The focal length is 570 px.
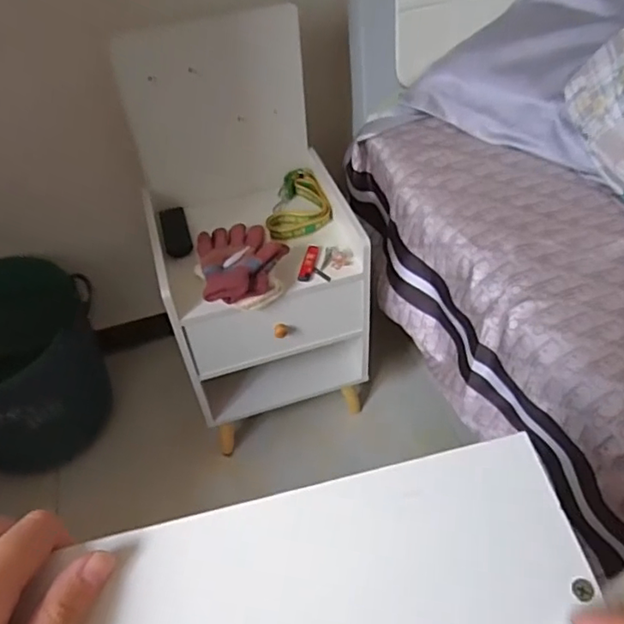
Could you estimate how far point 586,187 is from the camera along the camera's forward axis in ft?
2.764

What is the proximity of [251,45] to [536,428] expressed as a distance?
0.712 m

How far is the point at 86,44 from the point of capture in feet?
4.208

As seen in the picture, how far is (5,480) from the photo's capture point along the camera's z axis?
110.5 centimetres

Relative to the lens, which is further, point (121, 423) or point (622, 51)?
point (121, 423)

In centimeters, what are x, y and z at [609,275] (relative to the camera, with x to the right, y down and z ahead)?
(36.9, -4.5, 71.4)

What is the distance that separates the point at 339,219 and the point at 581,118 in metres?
0.395

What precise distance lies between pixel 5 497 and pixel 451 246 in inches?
36.20

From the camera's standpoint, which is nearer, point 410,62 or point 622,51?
point 622,51

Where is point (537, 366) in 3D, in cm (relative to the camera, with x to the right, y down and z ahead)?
(27.0, 6.5, 68.8)

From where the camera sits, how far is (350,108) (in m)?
1.050

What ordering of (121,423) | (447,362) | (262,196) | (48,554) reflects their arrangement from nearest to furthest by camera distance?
(48,554)
(447,362)
(262,196)
(121,423)

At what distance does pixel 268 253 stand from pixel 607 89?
1.726 feet

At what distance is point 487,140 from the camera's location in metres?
0.933

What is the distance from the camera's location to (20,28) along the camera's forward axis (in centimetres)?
116.5

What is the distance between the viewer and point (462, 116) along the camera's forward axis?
94.0cm

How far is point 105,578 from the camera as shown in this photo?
0.229 metres

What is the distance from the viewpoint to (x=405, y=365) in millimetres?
1239

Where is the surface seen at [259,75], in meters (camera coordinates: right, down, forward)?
(-0.086, -0.387, 0.940)

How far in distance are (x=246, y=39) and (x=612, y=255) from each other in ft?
2.059

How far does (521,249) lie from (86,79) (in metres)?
1.068

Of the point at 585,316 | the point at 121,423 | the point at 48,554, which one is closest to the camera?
the point at 48,554

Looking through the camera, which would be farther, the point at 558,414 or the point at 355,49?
the point at 355,49
